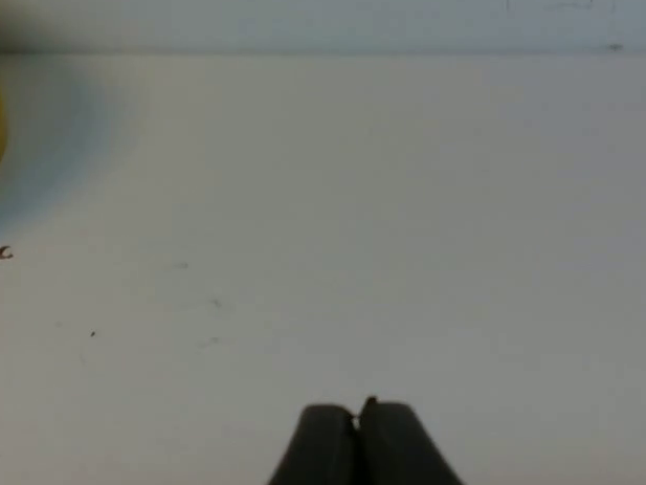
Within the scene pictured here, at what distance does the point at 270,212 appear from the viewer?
43.1 cm

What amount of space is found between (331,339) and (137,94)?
0.237m

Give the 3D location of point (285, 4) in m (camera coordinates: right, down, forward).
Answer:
(-0.022, -0.139, 0.552)

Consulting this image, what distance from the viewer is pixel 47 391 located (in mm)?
340

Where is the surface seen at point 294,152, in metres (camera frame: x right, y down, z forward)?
(-0.014, -0.045, 0.476)

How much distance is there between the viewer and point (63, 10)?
1.835ft

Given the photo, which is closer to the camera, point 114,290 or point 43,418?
point 43,418

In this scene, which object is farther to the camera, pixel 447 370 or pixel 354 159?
pixel 354 159

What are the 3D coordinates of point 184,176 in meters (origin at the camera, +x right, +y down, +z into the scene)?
(-0.067, -0.032, 0.459)

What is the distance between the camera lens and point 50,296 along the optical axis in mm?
384

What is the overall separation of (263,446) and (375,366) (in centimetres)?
5.5

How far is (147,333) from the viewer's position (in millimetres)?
364

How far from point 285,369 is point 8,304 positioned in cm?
11.9

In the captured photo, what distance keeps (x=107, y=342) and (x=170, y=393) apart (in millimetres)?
39

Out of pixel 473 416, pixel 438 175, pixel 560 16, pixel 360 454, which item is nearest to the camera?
pixel 360 454

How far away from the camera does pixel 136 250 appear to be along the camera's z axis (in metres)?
0.410

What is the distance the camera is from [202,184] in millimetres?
451

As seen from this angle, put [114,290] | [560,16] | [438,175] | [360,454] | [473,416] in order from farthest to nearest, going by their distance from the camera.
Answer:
[560,16]
[438,175]
[114,290]
[473,416]
[360,454]

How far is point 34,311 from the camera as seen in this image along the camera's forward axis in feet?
1.237

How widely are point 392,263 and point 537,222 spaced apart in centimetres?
7.2

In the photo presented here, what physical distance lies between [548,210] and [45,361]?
0.739ft

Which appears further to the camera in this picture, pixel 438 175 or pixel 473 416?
pixel 438 175

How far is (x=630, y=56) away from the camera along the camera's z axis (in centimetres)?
56.1
